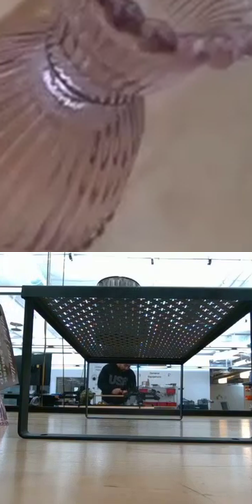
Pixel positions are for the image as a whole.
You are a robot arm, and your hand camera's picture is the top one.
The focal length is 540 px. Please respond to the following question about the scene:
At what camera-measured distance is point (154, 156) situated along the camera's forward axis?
0.203 metres

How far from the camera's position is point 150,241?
18.9 centimetres

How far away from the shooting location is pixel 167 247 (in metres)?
0.191

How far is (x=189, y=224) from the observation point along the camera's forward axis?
19.9 centimetres

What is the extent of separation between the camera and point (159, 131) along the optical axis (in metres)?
0.209

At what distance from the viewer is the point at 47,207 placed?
0.551 ft

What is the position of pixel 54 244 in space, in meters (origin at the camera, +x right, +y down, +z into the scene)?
(-0.022, 0.035, 0.166)

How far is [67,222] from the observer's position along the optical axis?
0.170 m

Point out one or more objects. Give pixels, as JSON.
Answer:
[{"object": "pink holder", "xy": [79, 80]}]

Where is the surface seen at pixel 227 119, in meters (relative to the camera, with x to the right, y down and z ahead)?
(0.040, -0.003, 0.230)

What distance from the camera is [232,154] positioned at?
0.224 m
